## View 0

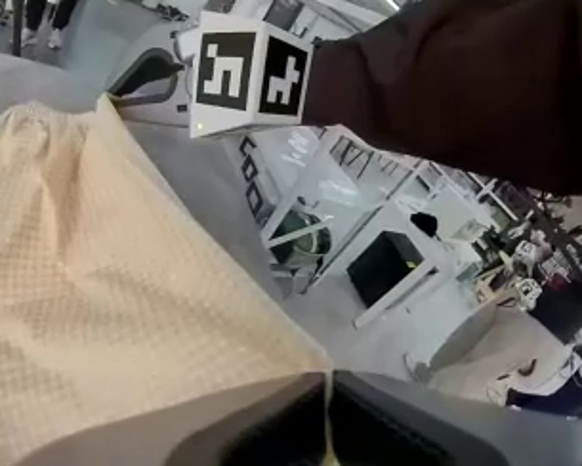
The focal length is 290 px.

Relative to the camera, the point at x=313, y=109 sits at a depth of 0.256 metres.
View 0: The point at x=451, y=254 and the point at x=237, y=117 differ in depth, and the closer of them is the point at x=237, y=117.
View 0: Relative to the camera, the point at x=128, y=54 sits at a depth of 0.227 metres.
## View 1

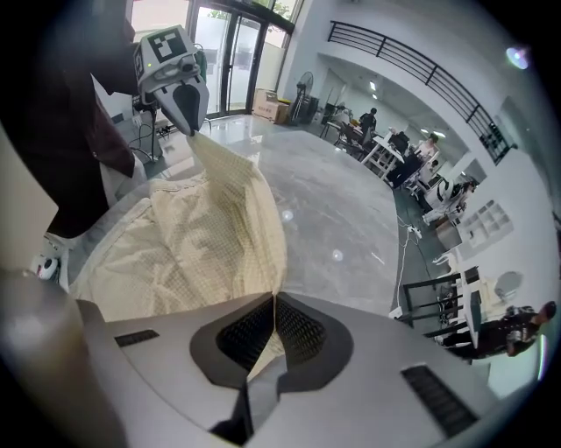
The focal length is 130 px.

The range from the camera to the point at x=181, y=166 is 0.311 metres.
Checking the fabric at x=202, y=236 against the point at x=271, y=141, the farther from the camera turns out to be the point at x=271, y=141.
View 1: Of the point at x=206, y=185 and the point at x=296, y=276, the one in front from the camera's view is the point at x=296, y=276.
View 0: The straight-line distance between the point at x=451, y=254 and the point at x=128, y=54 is 1.674 metres.
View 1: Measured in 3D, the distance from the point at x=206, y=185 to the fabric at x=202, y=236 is 0.138 metres.
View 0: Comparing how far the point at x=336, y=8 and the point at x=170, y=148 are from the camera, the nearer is the point at x=170, y=148.
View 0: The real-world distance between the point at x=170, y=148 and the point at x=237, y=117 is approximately 0.238 metres.
